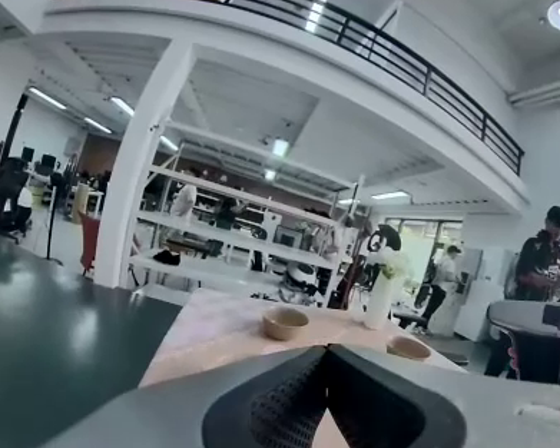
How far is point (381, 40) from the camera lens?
215.6cm

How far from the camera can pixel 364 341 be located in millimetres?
510

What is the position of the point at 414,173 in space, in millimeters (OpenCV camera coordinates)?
(2116, -842, 2994)

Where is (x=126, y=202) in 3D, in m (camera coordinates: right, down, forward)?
(-1.317, -0.191, 1.737)

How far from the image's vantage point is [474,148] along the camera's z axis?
6.464ft

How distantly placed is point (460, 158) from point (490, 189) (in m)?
0.817

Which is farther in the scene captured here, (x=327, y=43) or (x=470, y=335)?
(x=470, y=335)

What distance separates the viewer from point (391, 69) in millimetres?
2179

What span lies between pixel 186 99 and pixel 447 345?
547.0cm

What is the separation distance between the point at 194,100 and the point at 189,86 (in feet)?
1.195

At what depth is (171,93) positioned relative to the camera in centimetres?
181.0

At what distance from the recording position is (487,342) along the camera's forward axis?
2266 millimetres

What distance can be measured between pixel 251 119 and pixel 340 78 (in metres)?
2.081

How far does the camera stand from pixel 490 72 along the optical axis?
2.364m

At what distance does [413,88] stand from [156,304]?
12.120 ft

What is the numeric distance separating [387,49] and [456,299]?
4068 mm

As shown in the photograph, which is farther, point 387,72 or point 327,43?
point 387,72

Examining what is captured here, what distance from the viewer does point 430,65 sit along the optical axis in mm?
2122

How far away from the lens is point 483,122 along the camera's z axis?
226.6 cm

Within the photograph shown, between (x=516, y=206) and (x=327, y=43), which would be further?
(x=516, y=206)

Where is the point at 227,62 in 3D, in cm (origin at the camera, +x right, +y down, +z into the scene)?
(-58.0, -159.4, 191.3)

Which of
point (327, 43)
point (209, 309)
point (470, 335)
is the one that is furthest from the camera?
point (470, 335)

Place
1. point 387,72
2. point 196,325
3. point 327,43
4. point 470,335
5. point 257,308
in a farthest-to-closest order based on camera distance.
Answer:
1. point 470,335
2. point 387,72
3. point 327,43
4. point 257,308
5. point 196,325
